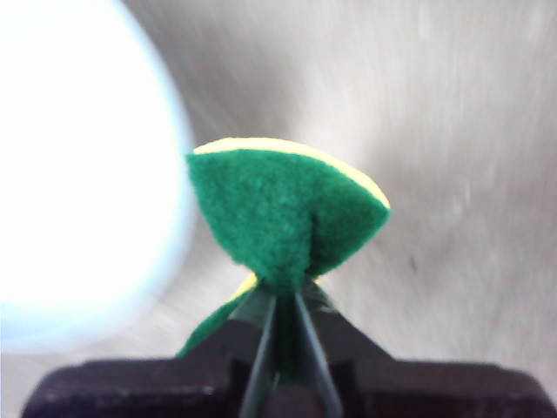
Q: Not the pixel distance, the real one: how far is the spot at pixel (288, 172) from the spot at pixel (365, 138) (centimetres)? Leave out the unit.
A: 16.2
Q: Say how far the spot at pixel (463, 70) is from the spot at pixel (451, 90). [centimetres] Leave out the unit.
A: 1.6
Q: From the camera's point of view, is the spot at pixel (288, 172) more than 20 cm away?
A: no
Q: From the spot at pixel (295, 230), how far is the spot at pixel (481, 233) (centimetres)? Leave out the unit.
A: 17.6
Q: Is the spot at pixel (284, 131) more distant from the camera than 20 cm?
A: yes
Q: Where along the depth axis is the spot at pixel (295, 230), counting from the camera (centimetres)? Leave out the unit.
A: 11.9
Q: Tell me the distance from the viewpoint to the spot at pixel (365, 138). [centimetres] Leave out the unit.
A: 26.9
